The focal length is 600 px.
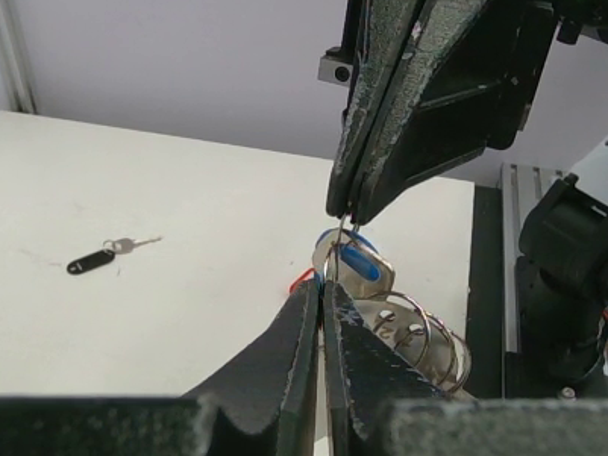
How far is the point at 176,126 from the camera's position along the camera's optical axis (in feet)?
2.933

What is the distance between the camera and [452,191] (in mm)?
742

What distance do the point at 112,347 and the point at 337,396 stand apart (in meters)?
0.482

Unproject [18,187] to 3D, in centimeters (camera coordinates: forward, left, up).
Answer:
(72.8, 34.4, 5.0)

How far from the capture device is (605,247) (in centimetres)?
43.6

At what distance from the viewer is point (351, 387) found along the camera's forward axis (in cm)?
8.2

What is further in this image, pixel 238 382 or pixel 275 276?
pixel 275 276

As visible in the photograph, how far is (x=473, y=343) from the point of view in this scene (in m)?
0.536

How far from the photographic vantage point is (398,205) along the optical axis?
713 millimetres

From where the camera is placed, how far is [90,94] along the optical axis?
90.4cm

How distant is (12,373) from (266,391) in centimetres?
48.9

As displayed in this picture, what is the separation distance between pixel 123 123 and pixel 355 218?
32.54 inches

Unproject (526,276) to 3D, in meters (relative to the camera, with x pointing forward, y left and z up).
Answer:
(0.567, -0.216, -0.047)

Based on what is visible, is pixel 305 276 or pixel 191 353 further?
pixel 305 276

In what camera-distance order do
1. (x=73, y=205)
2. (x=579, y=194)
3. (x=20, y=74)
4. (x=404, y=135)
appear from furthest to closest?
(x=20, y=74) → (x=73, y=205) → (x=579, y=194) → (x=404, y=135)

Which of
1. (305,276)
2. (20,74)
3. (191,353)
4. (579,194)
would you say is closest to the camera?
(579,194)

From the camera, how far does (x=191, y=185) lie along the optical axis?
73.6 cm

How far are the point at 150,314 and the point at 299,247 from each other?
0.563 ft

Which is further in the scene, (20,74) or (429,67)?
(20,74)

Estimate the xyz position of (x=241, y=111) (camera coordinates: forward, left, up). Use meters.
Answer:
(0.851, 0.088, 0.166)

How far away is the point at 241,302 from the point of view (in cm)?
57.2

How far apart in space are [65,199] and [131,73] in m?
0.247

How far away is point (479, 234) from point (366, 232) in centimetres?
13.1
